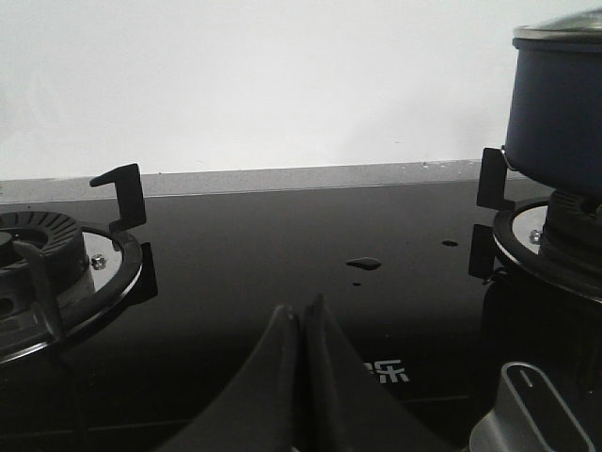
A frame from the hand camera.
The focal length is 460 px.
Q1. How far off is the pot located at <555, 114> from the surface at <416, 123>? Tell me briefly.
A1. The Euclidean distance from the surface at <416, 123> to the pot located at <555, 114> measures 27.5 centimetres.

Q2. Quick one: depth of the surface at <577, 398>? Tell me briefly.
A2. The range from the camera to the surface at <577, 398> is 21.6 centimetres.

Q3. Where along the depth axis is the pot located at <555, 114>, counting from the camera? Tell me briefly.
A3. The depth of the pot located at <555, 114> is 27.3 centimetres.

